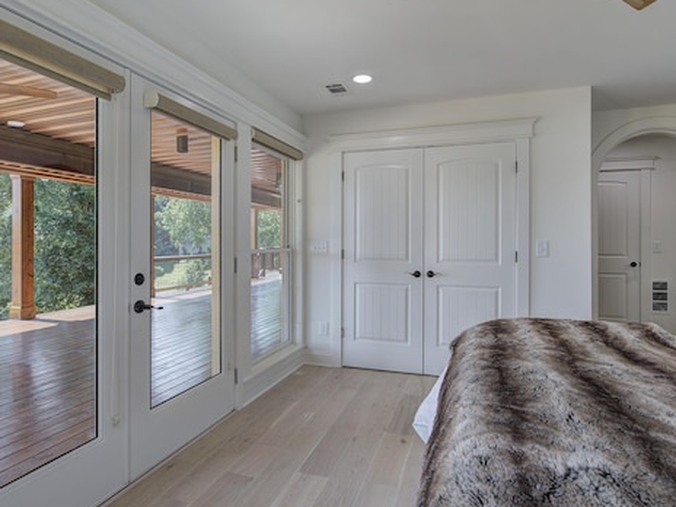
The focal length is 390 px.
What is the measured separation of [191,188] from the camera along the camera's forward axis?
242 centimetres

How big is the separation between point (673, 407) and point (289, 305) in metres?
3.14

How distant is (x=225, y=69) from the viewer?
2625 millimetres

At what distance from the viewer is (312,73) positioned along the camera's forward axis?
283cm

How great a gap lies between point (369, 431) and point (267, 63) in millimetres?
2562

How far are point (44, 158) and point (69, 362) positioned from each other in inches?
35.3

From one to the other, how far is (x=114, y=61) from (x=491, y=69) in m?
2.39

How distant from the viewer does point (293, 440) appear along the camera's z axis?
241 centimetres

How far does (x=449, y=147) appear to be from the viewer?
3424mm

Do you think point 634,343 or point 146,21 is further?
point 146,21

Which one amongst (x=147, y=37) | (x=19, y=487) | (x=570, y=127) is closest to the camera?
(x=19, y=487)

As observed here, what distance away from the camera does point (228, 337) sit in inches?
107

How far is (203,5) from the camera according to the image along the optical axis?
1.98 m

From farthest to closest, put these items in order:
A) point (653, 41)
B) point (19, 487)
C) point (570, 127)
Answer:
1. point (570, 127)
2. point (653, 41)
3. point (19, 487)

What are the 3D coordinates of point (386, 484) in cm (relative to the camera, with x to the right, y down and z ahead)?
(25, 116, 200)

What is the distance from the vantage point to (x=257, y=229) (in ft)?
10.6

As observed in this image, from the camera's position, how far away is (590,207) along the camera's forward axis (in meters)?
3.10

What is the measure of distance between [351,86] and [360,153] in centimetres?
72

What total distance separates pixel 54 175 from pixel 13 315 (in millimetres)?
593

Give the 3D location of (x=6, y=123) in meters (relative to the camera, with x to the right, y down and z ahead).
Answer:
(-1.27, -0.50, 1.47)

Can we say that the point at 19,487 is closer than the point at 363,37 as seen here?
Yes

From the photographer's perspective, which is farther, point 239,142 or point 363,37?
point 239,142

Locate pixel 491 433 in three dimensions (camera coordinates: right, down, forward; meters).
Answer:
(0.34, 0.40, 0.88)
